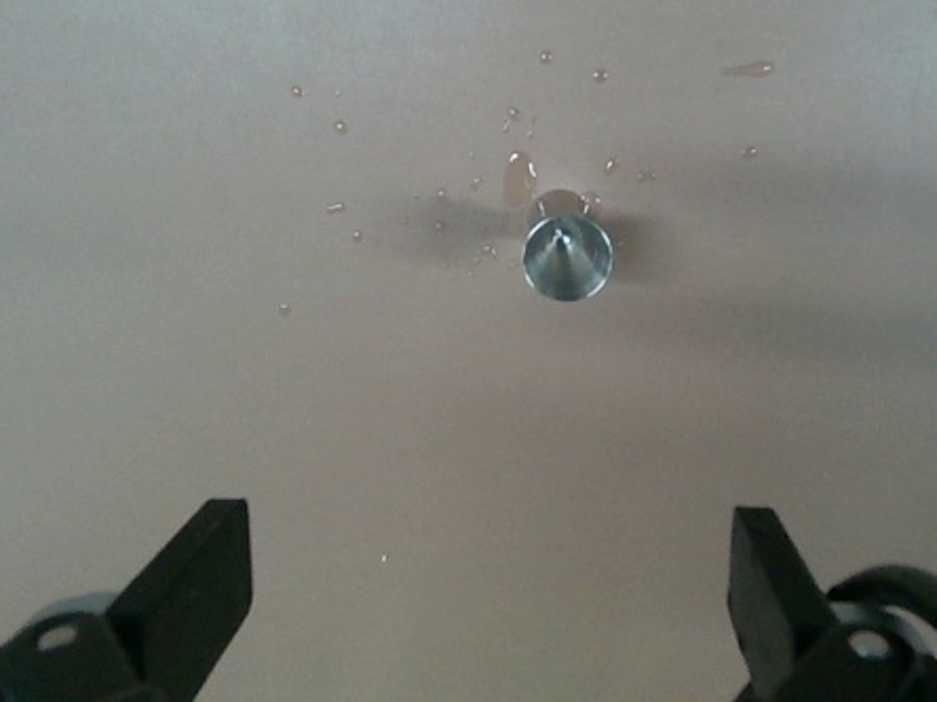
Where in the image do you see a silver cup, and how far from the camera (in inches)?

(566,256), 17 inches

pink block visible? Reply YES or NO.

NO.

